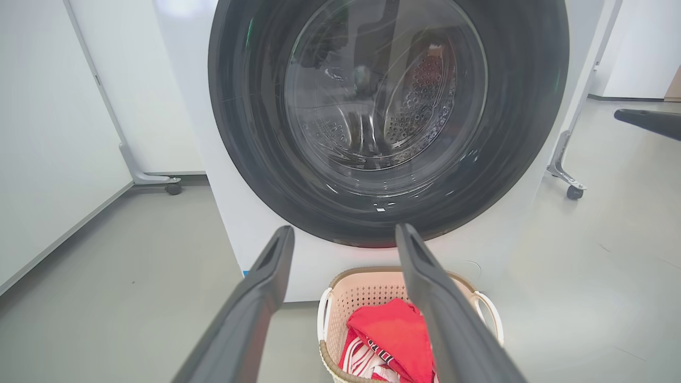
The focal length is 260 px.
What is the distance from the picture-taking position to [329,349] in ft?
1.302

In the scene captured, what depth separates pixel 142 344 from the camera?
1.712 feet

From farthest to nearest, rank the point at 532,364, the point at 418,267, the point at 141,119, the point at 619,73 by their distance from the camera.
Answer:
the point at 619,73 → the point at 141,119 → the point at 532,364 → the point at 418,267

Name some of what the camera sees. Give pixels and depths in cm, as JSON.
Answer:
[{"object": "washing machine door", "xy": [249, 138], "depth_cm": 36.7}, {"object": "steel drum", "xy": [420, 100], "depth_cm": 39.9}]

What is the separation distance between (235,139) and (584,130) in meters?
2.229

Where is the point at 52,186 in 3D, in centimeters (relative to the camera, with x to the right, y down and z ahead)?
(-75.8, -0.4, 64.8)

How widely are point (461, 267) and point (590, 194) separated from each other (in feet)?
2.886

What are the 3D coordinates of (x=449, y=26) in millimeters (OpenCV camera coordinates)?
(142, -210, 333)

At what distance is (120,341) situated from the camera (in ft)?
1.735

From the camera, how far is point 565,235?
795 millimetres

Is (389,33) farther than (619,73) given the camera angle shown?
No

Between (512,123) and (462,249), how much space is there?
0.869ft

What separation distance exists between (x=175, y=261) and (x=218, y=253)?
0.116 meters

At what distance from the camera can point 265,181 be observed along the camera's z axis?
0.397 metres

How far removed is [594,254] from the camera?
28.37 inches

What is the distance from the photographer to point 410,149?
43.8 cm

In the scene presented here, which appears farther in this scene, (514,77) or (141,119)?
(141,119)

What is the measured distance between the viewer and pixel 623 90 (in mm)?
2401
